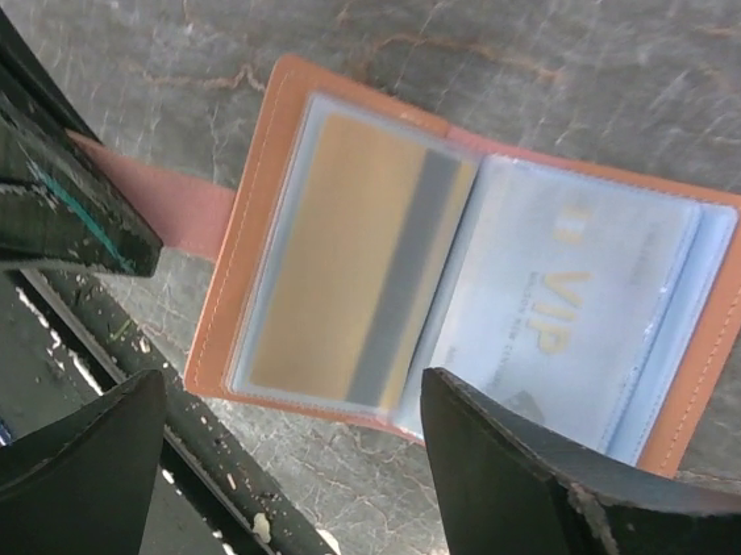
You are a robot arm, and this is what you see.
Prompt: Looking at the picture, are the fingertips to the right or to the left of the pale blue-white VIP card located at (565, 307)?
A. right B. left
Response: B

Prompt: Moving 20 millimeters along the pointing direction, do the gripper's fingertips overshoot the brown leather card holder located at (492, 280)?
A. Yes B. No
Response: B

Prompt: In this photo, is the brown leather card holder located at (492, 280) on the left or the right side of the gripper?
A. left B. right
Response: B

